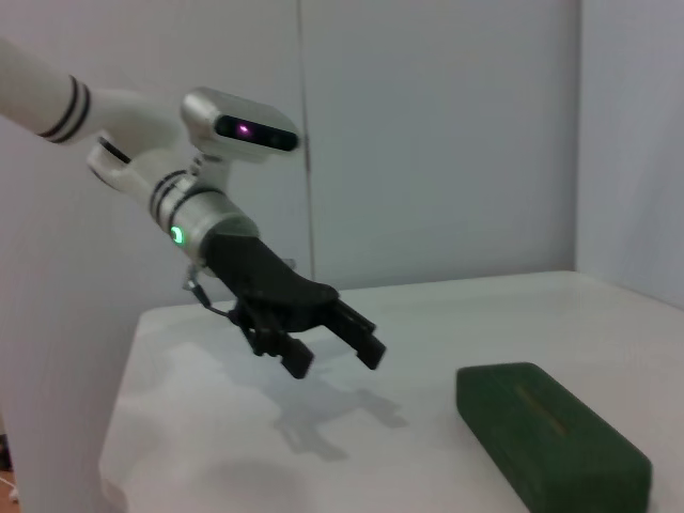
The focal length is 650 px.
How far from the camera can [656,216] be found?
72.6cm

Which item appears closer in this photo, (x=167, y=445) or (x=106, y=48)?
(x=167, y=445)

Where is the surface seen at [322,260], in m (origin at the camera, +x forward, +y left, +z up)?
(0.819, 0.034, -0.002)

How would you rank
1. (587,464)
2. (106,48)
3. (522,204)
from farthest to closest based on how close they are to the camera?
(522,204)
(106,48)
(587,464)

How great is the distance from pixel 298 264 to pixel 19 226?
0.313 m

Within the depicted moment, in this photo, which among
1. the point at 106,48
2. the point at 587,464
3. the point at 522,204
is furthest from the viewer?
the point at 522,204

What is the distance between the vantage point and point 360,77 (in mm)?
766

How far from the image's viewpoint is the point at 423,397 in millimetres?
521

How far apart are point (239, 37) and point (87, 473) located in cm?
54.6

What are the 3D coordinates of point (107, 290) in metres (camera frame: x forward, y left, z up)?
(0.748, 0.278, -0.037)

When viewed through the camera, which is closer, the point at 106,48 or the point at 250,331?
the point at 250,331

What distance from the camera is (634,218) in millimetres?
763

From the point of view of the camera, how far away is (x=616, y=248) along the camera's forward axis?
80.3 centimetres

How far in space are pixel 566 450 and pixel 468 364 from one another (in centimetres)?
21.6

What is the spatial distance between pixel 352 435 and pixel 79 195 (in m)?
0.435

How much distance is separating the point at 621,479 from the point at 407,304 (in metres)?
0.421

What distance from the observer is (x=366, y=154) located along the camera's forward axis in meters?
0.799

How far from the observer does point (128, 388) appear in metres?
0.540

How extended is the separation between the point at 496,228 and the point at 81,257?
1.727 ft

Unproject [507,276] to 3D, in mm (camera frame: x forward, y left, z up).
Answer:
(883, -215, -25)

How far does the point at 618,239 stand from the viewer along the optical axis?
0.797m

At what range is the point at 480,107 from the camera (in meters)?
0.827

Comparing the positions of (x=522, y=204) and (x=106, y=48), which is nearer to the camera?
(x=106, y=48)
